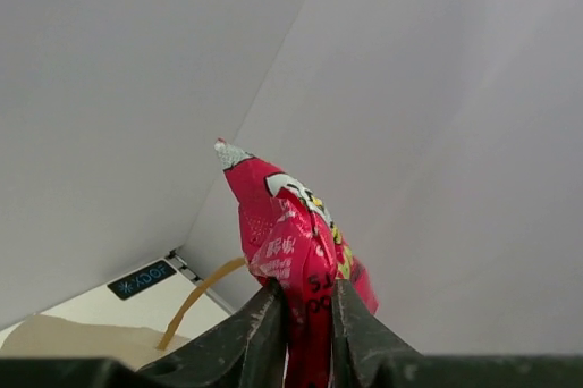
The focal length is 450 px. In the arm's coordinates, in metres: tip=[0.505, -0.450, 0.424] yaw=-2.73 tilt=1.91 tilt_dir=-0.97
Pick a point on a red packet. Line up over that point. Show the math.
Red packet: at (294, 244)
Spot straight below the gripper: (308, 288)
Error right in the image ≈ -0.015 m
Error up in the image ≈ -0.013 m, ignoring height (the point only appears above the landing spot because of the viewpoint)
Image right, in the arm's axes = (cos(yaw), sin(yaw)) = (cos(-2.73), sin(-2.73)) = (-0.916, -0.400)
Image up, in the arm's axes = (-sin(yaw), cos(yaw)) = (0.400, -0.916)
Move = error right · image right + error up · image up = -0.015 · (-0.916, -0.400) + (-0.013) · (0.400, -0.916) = (0.009, 0.018) m
Target = tip + move = (0.505, -0.450) + (0.009, 0.018) = (0.514, -0.432) m
Length of the move = √(0.009² + 0.018²) = 0.02012 m
Lined up before the move (within 0.02 m)? 0.02012 ≥ 0.02, so no
